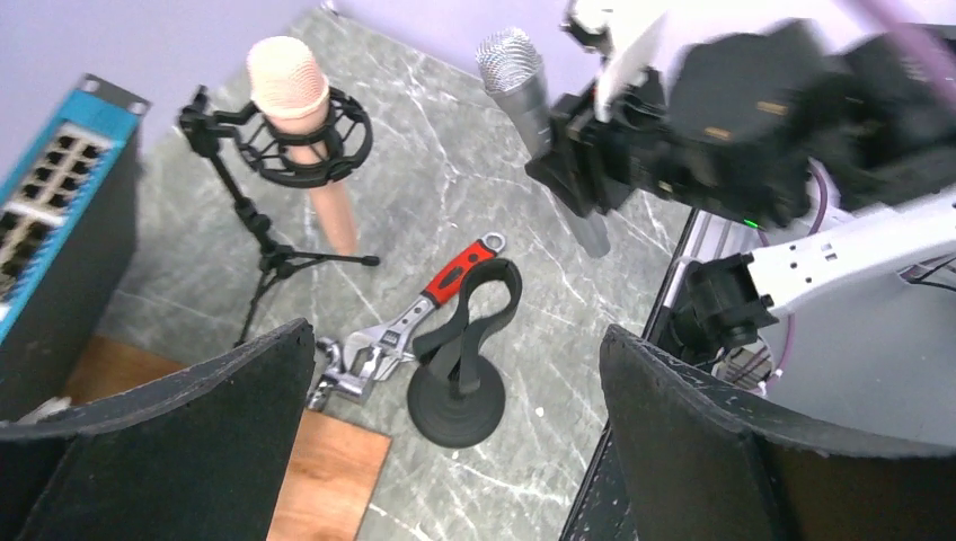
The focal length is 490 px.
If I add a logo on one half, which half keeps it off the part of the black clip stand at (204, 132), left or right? Right.
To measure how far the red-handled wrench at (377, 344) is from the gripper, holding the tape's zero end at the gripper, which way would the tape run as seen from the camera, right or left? Left.
